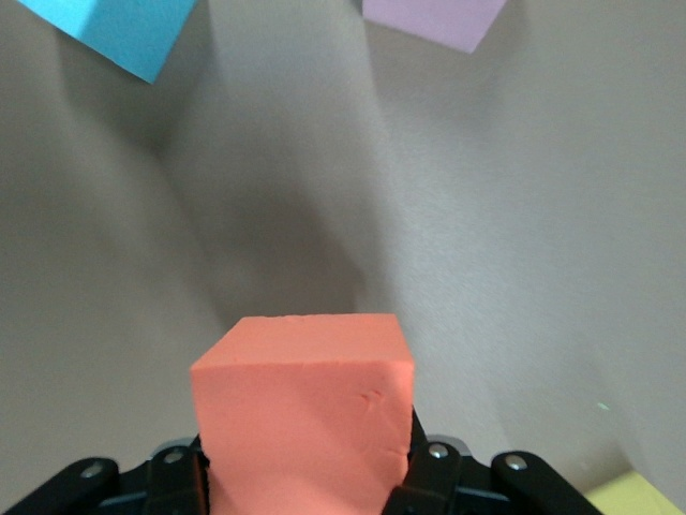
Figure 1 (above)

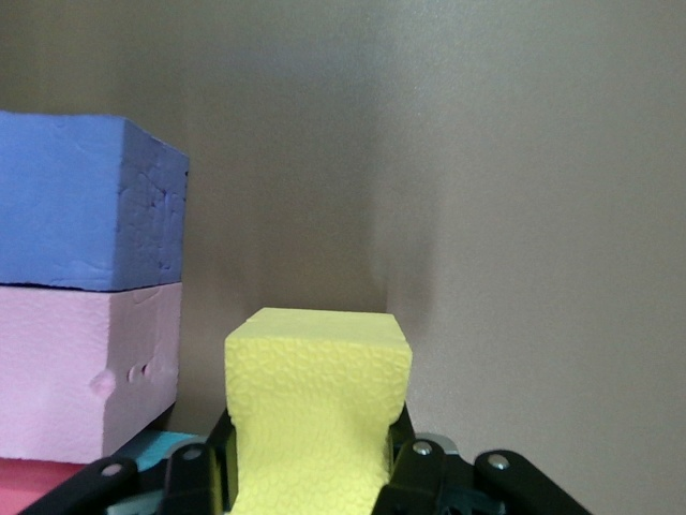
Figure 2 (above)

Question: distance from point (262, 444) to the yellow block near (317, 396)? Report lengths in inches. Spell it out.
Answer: One inch

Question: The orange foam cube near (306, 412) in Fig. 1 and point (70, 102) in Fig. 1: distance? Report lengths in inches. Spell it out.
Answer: Eight inches

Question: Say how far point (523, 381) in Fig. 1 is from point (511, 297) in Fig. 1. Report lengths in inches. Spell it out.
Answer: Two inches

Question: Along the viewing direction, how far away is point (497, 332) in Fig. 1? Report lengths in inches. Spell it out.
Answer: Nine inches

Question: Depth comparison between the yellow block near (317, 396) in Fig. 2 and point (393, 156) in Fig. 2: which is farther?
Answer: Point (393, 156) in Fig. 2

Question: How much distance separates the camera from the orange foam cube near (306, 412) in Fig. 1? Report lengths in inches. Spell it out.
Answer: Four inches

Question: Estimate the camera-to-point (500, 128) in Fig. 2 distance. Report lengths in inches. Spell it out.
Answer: Eight inches

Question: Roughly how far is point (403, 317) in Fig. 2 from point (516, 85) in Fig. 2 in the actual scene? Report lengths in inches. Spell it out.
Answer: Five inches

